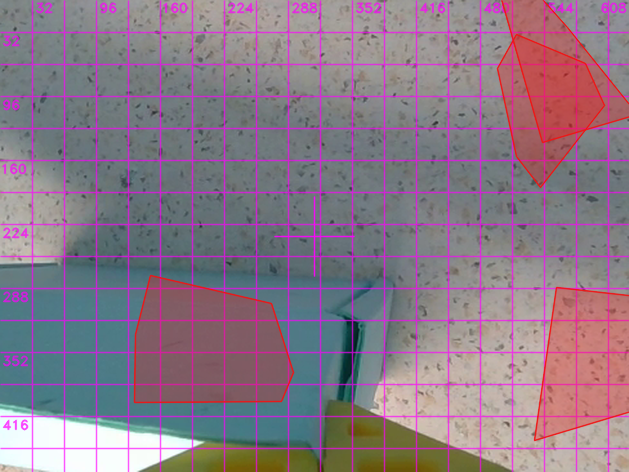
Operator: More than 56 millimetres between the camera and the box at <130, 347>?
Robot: yes
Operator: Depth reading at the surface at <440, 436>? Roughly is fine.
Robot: 193 millimetres
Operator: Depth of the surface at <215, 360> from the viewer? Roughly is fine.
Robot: 98 millimetres
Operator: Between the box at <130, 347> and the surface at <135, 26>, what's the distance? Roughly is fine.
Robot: 185 millimetres
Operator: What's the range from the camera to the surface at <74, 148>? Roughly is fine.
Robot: 240 millimetres
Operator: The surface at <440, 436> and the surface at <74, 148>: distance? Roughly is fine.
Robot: 207 millimetres
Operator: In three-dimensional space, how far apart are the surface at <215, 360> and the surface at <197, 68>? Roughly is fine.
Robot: 167 millimetres
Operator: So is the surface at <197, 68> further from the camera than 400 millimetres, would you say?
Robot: no
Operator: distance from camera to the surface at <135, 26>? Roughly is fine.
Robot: 237 millimetres
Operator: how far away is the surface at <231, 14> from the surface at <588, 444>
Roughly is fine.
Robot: 227 millimetres
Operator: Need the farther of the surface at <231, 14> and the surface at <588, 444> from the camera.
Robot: the surface at <231, 14>
